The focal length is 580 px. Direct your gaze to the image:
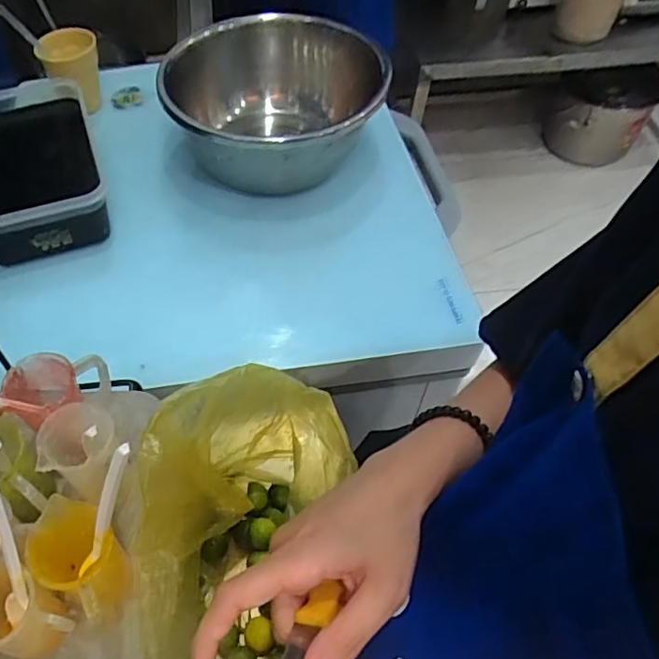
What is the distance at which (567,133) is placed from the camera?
1.963m

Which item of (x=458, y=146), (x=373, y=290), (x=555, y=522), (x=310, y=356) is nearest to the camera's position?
(x=555, y=522)

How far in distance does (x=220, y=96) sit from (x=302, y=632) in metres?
0.691

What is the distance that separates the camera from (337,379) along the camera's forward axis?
61.9 centimetres

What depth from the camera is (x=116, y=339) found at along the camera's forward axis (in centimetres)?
57.8

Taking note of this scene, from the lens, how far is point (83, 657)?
1.162 ft

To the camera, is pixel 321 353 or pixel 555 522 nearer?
pixel 555 522

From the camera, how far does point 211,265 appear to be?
0.663m

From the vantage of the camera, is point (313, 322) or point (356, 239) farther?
point (356, 239)

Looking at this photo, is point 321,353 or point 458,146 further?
point 458,146

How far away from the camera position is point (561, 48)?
171.8 centimetres

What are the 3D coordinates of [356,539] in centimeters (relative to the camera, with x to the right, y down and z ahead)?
(1.2, 10.2, 27.4)

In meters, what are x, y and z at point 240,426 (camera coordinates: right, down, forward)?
(-0.081, 0.088, 0.501)

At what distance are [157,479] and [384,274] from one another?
0.385 meters

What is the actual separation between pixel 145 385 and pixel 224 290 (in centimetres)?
15.2

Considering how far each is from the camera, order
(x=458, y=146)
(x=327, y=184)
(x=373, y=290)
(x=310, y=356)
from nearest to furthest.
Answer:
(x=310, y=356) → (x=373, y=290) → (x=327, y=184) → (x=458, y=146)

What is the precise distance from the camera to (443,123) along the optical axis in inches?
79.46

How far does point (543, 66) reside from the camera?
1770 millimetres

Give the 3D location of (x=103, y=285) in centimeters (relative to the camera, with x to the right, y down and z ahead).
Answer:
(-25.6, -4.9, 62.5)

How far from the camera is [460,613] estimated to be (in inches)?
11.86

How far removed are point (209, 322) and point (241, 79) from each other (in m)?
0.364

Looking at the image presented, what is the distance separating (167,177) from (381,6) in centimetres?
60.4

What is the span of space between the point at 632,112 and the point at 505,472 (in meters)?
1.924
